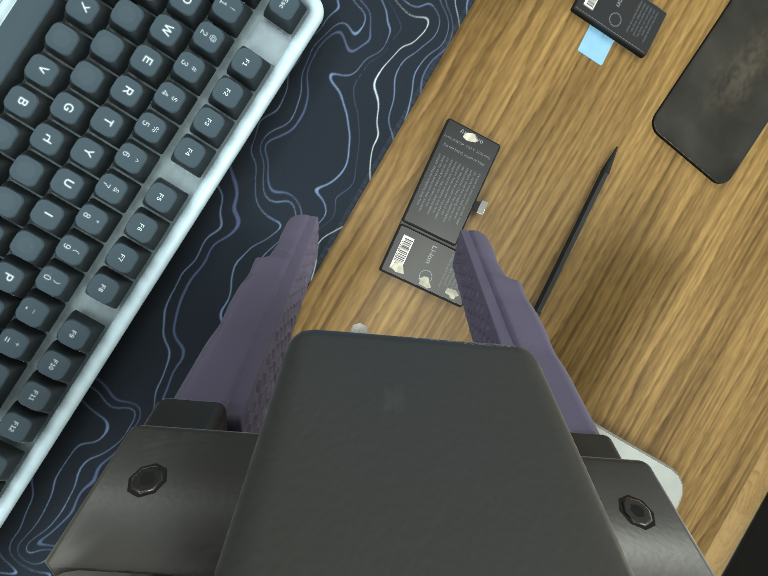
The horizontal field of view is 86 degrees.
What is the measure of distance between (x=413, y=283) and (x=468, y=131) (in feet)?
0.341

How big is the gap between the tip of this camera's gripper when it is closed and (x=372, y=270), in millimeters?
98

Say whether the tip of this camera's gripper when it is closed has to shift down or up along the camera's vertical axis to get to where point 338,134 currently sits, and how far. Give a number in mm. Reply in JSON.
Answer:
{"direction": "up", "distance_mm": 76}

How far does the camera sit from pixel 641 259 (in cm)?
28.9

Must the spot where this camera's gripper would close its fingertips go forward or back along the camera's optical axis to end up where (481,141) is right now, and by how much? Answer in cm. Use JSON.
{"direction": "forward", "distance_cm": 9.8}

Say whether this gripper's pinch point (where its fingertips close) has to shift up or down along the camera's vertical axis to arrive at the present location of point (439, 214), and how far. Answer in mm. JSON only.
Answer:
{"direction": "up", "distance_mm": 28}

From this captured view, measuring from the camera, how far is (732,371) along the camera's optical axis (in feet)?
0.998

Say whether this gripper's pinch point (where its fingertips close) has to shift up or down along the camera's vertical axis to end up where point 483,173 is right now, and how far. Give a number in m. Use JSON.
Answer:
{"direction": "up", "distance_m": 0.055}

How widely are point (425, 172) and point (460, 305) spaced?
0.089 meters

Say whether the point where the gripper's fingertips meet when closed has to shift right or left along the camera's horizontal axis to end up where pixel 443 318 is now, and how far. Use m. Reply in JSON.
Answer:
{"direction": "right", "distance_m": 0.038}

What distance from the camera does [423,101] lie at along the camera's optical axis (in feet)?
0.864

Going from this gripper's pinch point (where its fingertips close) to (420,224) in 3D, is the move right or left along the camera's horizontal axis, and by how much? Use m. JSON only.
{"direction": "right", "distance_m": 0.022}

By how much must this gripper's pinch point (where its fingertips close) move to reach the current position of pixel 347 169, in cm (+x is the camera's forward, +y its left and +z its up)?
(8.9, 2.4, 5.5)

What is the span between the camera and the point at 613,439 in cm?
28.5

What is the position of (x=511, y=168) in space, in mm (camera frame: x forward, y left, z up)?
(273, -85, 80)

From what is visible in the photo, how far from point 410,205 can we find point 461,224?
0.117 feet

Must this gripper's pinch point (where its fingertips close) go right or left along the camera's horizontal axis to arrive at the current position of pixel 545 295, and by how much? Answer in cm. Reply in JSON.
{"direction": "right", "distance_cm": 10.7}

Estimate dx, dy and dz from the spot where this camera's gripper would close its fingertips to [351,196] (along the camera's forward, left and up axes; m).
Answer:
(0.090, 0.022, 0.039)

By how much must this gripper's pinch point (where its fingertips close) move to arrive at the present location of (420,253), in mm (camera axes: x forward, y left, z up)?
(97, -22, 3)

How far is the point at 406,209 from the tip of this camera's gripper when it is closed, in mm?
101
